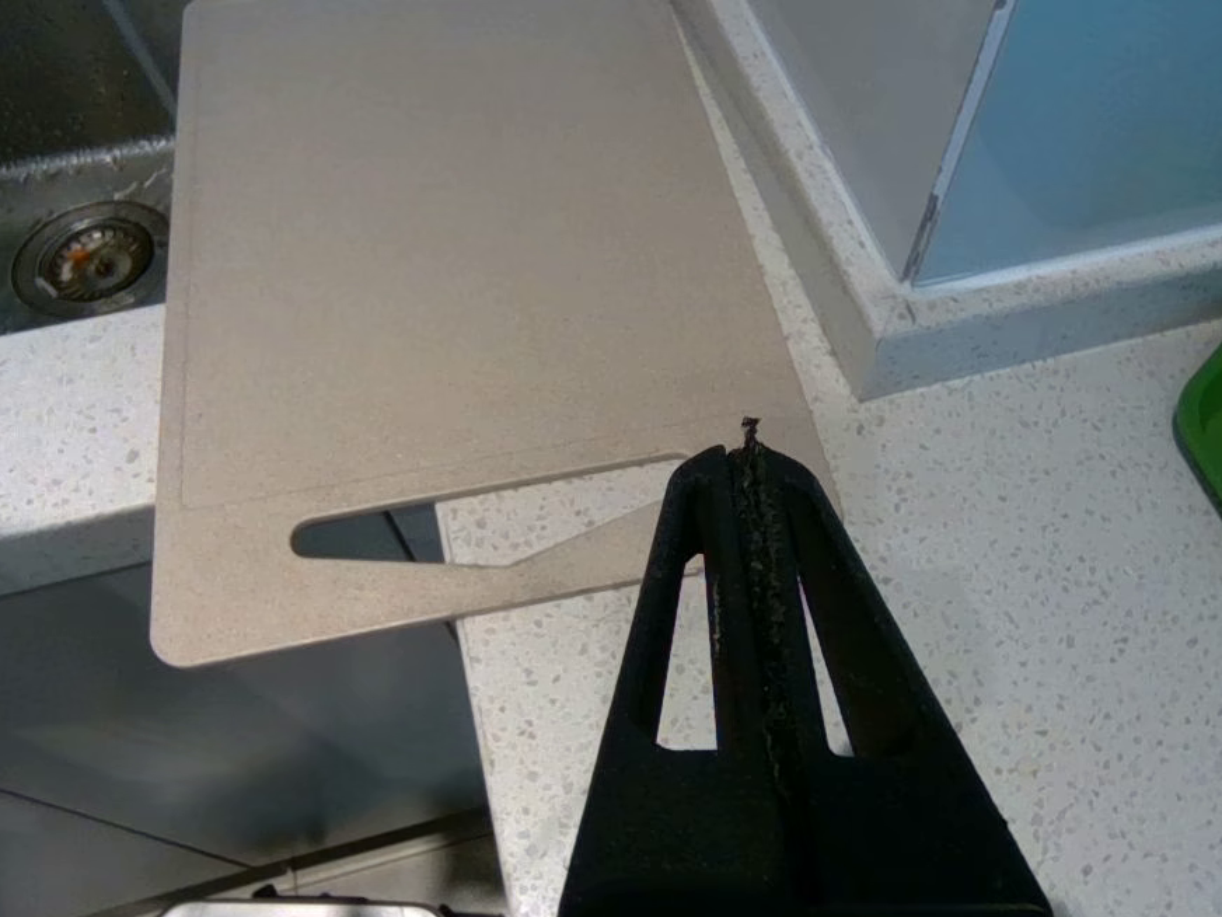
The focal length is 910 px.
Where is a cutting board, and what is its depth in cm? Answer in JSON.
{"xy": [472, 313], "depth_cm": 36.8}
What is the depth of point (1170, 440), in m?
0.346
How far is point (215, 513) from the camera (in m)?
0.330
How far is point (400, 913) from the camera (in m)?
0.811
